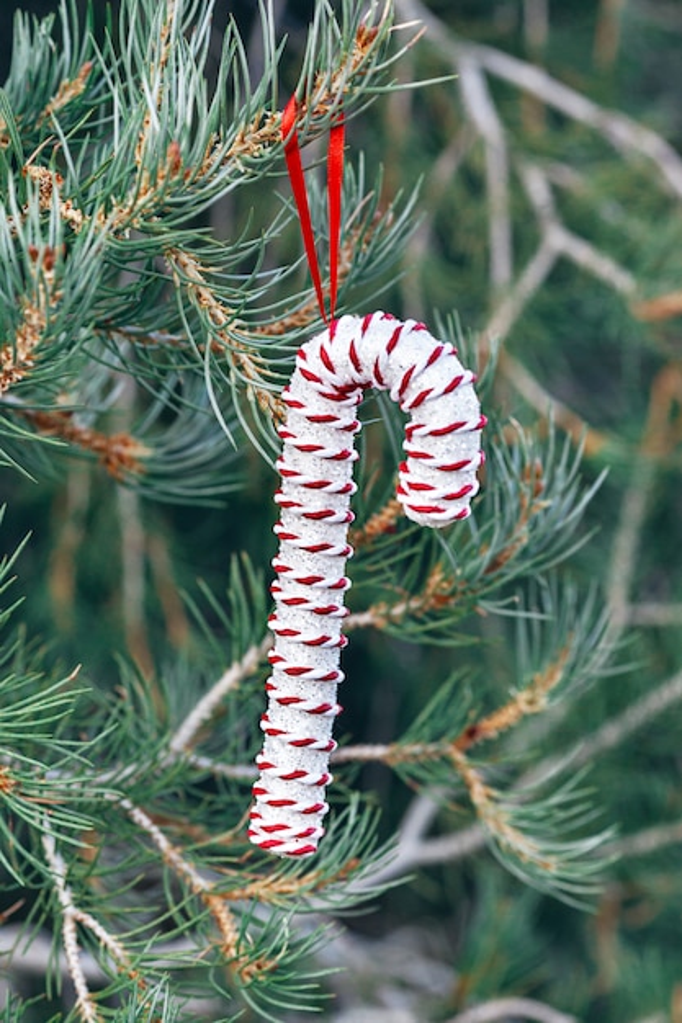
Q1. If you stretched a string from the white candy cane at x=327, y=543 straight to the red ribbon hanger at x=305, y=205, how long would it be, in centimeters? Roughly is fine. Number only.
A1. 9

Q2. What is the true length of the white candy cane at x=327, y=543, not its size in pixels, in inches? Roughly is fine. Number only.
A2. 6

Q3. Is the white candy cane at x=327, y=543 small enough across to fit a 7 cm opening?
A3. yep

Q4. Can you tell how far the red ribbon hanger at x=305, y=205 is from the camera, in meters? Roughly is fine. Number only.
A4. 0.50

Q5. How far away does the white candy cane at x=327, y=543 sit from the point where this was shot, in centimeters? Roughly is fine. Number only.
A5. 52

